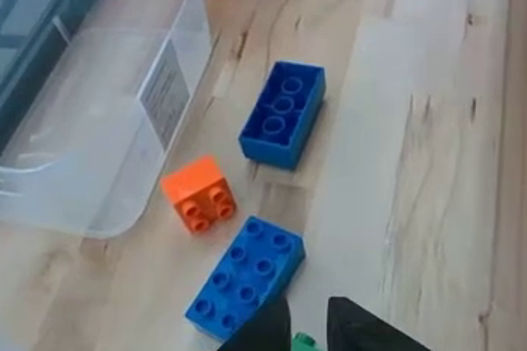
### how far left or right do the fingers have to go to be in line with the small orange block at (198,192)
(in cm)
left 4.4 cm

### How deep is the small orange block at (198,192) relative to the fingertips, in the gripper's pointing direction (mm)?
about 157 mm

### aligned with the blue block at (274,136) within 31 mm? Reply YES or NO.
YES

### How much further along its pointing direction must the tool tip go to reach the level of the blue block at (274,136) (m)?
about 0.192 m

